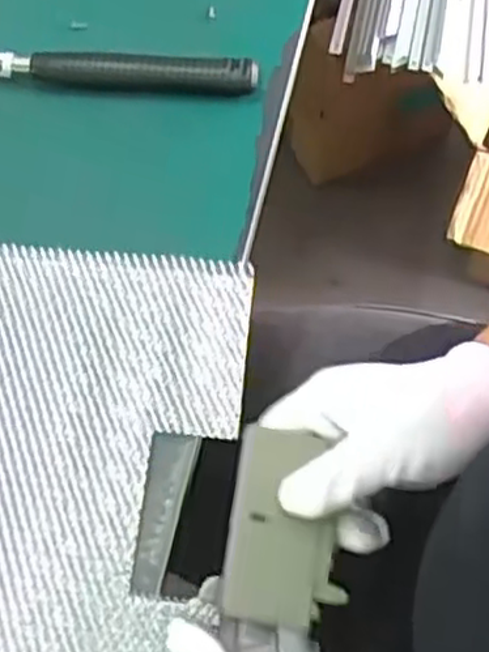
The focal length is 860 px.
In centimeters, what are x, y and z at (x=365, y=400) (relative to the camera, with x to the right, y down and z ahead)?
(6.0, 3.7, 43.9)

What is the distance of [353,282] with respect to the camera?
129.7 centimetres

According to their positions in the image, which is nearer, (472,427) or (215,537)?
(472,427)

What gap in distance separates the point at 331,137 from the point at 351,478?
910mm

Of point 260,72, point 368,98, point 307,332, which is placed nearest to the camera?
point 260,72

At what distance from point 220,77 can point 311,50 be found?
66.0cm

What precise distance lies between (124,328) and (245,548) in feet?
0.404

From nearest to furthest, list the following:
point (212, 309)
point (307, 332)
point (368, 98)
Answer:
point (212, 309) < point (307, 332) < point (368, 98)

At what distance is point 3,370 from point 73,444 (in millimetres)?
54

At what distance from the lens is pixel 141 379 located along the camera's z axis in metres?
0.434

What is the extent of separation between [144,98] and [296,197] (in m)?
0.797

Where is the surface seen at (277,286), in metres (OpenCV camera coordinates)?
(0.048, -0.058, 1.256)

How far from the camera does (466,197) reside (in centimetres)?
90.9

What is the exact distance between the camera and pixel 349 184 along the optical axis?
4.275 ft

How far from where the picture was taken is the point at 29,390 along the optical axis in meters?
0.432

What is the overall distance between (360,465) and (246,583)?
0.243ft

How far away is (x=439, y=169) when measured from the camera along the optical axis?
128.9cm

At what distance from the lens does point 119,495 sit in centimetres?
41.4

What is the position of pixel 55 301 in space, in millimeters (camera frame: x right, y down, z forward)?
(-98, -13, 447)

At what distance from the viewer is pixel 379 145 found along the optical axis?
1259 mm

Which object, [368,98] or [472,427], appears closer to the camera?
[472,427]

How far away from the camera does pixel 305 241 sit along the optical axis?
128.7cm
